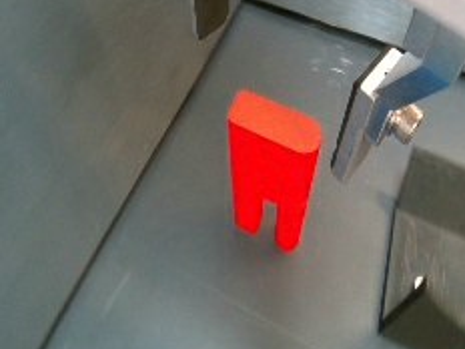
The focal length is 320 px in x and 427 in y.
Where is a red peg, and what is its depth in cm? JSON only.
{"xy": [275, 147], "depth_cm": 17.2}
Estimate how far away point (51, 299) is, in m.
0.216
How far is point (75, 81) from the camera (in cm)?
23.9
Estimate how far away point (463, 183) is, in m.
0.238
